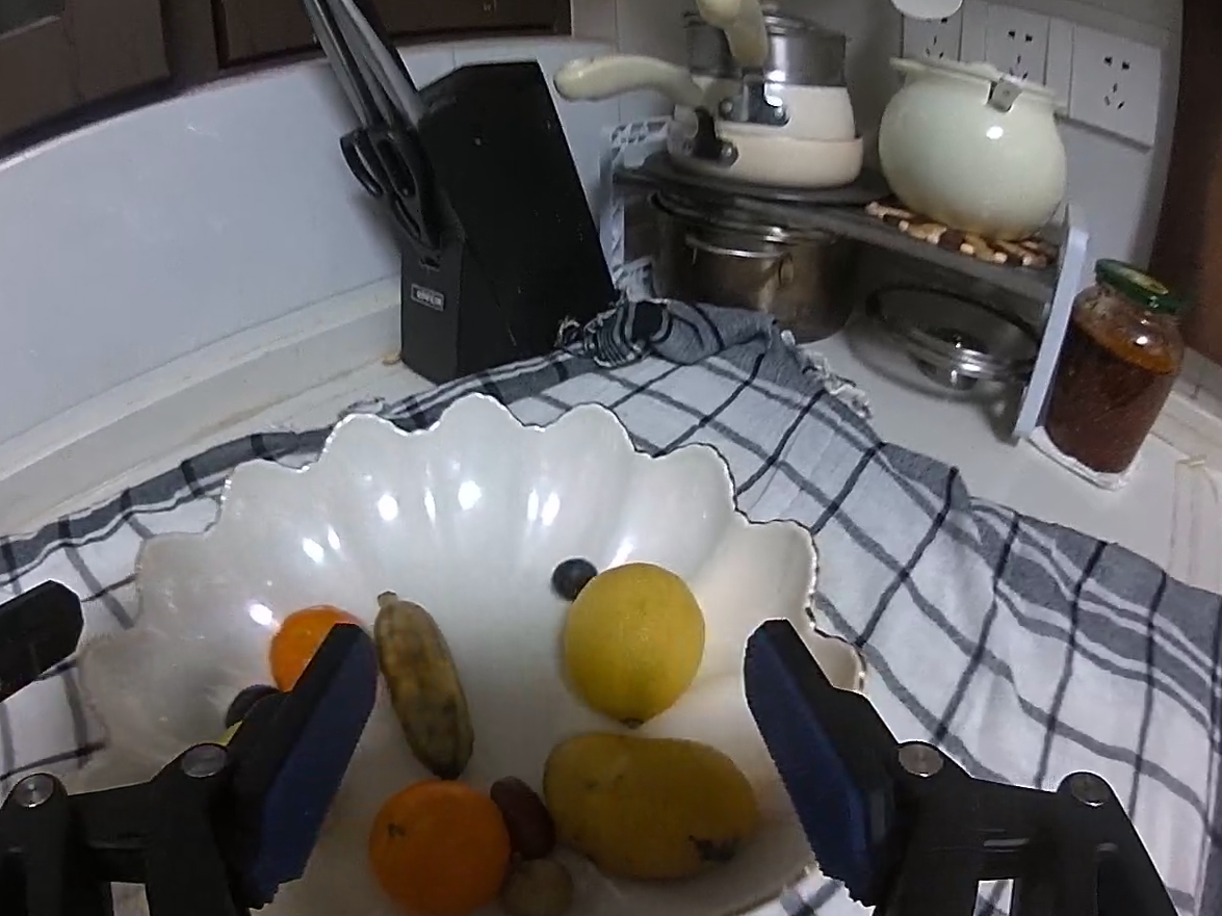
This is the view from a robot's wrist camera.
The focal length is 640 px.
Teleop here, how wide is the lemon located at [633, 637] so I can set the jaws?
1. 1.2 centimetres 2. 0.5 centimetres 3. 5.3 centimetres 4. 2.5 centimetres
3
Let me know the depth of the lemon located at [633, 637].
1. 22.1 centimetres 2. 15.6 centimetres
1
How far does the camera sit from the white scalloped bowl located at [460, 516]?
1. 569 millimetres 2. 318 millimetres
2
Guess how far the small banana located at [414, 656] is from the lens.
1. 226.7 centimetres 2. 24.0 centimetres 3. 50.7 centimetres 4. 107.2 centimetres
2
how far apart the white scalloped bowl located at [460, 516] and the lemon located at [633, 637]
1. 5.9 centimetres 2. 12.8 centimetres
2
